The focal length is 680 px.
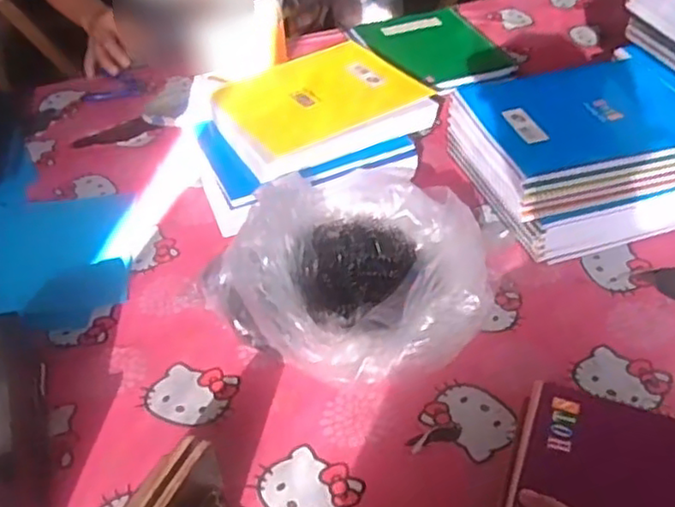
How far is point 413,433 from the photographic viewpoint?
2.060ft

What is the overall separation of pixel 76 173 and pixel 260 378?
489 mm

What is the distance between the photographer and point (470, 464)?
0.604 m

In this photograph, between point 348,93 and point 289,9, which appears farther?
point 289,9

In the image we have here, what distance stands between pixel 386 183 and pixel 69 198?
0.458 metres

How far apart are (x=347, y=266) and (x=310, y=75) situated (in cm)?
36.0

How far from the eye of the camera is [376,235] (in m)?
0.772

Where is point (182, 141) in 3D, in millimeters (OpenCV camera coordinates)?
(-231, -167, 1017)

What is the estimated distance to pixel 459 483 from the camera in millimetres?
591

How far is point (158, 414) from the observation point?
2.180ft

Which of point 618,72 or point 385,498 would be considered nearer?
point 385,498

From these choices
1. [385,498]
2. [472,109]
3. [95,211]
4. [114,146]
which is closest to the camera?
[385,498]

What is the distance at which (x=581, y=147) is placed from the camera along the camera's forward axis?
2.529 ft

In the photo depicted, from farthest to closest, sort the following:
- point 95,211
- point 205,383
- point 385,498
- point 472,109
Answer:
point 95,211, point 472,109, point 205,383, point 385,498

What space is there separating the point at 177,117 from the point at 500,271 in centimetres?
57.0

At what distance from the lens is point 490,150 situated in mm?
786

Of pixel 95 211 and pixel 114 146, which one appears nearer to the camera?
pixel 95 211

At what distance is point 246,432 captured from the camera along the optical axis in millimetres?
641

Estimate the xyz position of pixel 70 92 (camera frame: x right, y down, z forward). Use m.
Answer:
(-0.459, -0.276, 1.169)

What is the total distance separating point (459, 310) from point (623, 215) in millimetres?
271

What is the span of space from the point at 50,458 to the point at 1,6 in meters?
1.913

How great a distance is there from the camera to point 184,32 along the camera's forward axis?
43.56 inches

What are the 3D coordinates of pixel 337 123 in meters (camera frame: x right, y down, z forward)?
(0.001, -0.170, 0.889)
